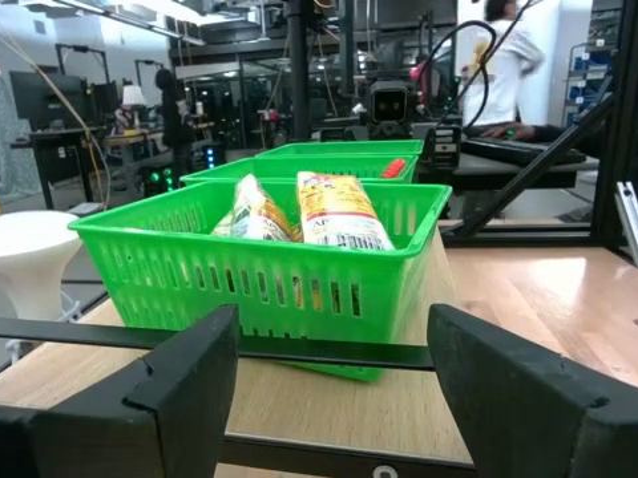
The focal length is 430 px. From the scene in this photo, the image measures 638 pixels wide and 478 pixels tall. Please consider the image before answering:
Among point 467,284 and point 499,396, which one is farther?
point 467,284

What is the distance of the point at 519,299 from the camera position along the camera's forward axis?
52.7 centimetres

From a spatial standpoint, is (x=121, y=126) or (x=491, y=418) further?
(x=121, y=126)

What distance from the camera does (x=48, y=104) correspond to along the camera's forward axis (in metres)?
3.60

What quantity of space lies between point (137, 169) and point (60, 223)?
3.79 metres

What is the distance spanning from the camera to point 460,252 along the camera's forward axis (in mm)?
684

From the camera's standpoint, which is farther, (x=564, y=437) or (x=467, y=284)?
(x=467, y=284)

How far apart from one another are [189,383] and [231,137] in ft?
16.73

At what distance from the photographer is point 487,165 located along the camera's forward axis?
103.6 cm

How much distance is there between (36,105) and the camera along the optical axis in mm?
3528

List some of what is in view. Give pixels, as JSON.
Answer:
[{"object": "yellow boxes", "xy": [335, 211]}]

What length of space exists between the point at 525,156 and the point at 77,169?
382.8 cm

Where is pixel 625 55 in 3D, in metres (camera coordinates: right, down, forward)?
(0.421, -0.254, 0.614)

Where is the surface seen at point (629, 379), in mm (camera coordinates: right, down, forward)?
(264, 120, 377)

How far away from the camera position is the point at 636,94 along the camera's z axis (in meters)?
0.62

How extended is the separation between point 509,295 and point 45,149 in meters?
4.01

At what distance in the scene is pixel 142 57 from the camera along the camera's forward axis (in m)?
4.58

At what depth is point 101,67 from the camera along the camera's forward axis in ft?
14.41
